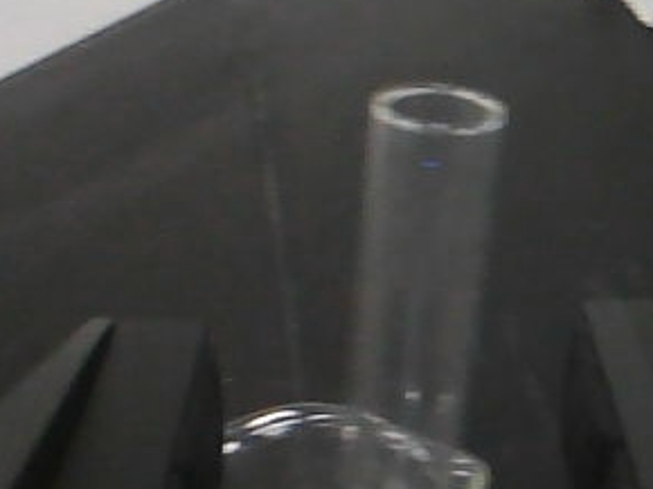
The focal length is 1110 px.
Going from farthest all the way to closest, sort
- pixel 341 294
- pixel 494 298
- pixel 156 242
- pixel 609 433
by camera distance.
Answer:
pixel 156 242, pixel 341 294, pixel 494 298, pixel 609 433

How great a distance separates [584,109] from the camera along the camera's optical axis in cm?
39.4

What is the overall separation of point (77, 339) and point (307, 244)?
11.91 inches

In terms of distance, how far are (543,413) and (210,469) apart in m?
0.211

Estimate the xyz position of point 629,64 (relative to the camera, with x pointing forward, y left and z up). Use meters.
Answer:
(0.401, -0.112, 0.066)

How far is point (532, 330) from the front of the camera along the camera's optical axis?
330 millimetres

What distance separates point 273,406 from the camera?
36.2 cm

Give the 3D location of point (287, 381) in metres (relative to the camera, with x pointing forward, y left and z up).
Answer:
(0.367, 0.012, -0.044)

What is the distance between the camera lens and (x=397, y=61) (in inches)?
18.97

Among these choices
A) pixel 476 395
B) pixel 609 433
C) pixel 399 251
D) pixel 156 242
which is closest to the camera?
pixel 609 433

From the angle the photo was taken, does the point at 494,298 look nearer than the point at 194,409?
No

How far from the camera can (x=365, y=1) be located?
0.539 m

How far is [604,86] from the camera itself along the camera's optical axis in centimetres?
39.7

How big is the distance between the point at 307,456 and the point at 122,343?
116mm

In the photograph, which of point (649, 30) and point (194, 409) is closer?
point (194, 409)

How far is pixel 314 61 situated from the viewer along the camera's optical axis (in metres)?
0.518

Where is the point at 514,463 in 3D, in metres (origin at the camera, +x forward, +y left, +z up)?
(0.301, -0.050, -0.057)

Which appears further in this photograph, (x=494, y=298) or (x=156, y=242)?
(x=156, y=242)

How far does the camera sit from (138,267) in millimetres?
459

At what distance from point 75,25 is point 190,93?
0.483ft

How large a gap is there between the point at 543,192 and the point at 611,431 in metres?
0.282

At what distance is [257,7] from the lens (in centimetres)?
59.2

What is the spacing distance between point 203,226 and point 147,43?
0.204 meters
